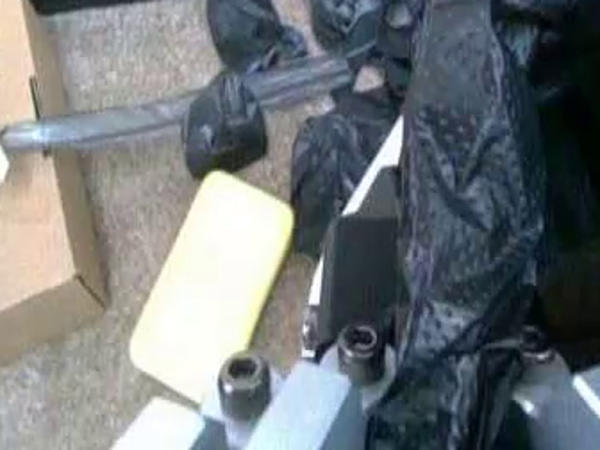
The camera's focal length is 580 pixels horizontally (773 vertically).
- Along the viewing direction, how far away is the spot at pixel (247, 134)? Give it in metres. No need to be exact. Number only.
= 0.43
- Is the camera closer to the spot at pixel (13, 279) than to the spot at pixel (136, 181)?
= yes
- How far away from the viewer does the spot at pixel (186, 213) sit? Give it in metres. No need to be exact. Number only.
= 0.43
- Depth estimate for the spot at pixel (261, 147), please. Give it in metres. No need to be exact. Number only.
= 0.44
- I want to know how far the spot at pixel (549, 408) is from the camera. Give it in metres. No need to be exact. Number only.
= 0.09
